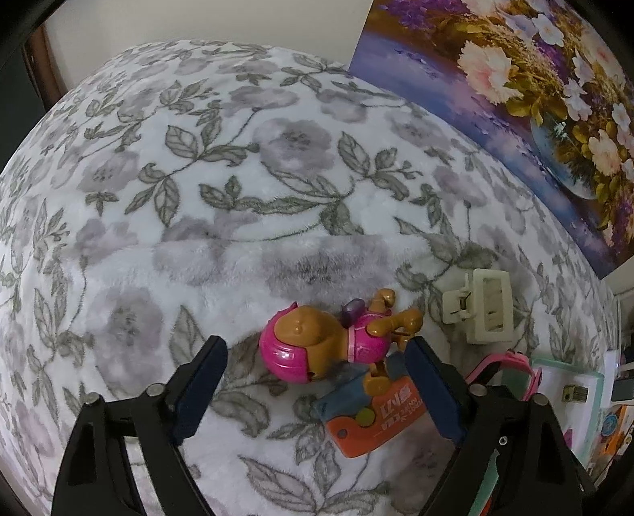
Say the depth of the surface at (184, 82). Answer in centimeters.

20.1 centimeters.

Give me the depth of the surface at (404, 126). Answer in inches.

8.6 inches.

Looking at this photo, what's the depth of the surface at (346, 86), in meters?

0.231 meters.

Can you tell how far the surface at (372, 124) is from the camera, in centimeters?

20.9 centimeters.

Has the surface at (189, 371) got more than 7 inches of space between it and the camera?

Nope.

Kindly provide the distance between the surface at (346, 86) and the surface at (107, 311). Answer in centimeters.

30.5 centimeters.

